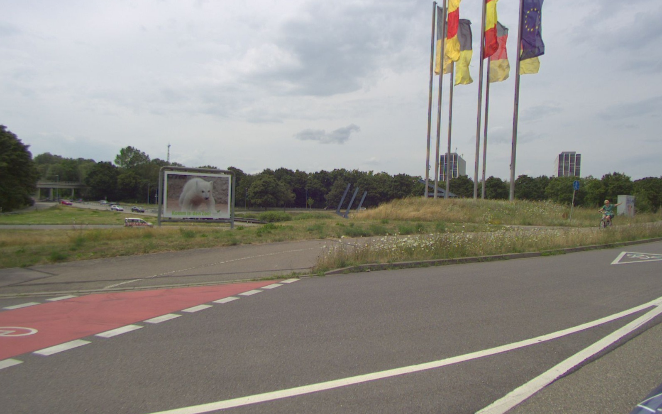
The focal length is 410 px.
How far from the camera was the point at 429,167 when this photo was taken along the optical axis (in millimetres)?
40426

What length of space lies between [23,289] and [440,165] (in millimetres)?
33556

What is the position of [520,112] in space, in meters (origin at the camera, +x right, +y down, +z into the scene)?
(17.60, -8.44, 38.72)

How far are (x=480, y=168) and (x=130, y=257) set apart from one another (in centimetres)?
2987

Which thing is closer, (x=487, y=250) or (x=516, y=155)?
(x=487, y=250)

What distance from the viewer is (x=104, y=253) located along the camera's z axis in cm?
1140

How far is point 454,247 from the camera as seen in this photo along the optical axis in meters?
12.0

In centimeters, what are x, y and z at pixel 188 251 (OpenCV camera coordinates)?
(-428, 127, 1229)

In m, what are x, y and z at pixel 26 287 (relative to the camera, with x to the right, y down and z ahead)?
(-6.09, 1.54, 8.09)

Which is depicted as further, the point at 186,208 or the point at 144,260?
the point at 186,208

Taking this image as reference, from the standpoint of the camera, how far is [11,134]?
53.9m

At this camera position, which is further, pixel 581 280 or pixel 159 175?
pixel 159 175

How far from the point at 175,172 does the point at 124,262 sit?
37.7 m

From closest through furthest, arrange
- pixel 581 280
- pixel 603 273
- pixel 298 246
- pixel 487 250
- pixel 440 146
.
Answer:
pixel 581 280
pixel 603 273
pixel 487 250
pixel 298 246
pixel 440 146

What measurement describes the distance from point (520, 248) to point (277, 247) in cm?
763

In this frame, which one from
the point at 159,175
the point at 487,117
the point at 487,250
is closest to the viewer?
the point at 487,250

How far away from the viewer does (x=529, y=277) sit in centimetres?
896

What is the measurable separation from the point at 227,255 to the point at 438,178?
1114 inches

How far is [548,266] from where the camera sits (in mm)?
10480

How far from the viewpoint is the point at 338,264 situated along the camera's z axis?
10186mm

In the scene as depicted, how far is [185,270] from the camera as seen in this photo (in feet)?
32.3

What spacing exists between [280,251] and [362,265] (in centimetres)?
334

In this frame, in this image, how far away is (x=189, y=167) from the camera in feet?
153
